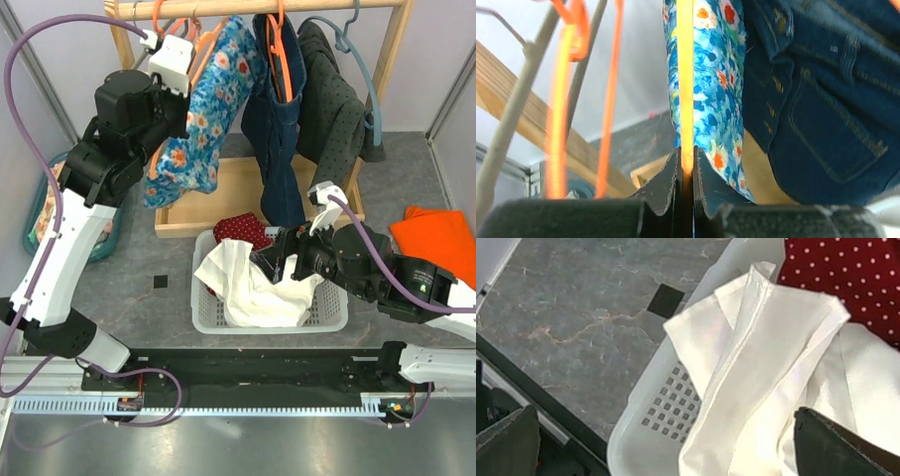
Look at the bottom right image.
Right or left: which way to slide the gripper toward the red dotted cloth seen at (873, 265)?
Right.
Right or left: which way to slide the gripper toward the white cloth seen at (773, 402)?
Right.
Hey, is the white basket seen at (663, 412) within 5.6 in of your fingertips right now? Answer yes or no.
No.
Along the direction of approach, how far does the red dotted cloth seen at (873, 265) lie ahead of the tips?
19.3 cm.
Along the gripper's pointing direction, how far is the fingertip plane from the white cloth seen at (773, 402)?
11.3 cm.
